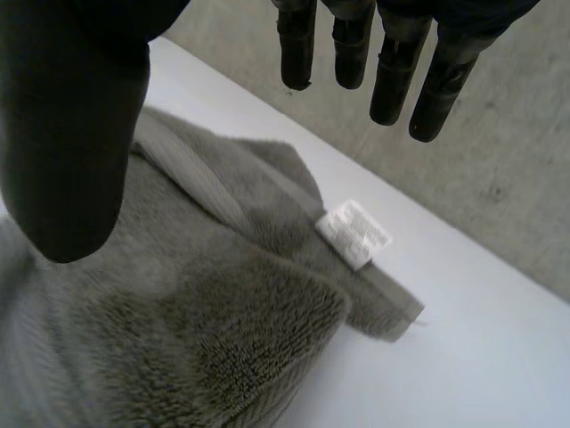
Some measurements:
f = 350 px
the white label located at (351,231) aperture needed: 4cm
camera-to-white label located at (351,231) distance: 26cm
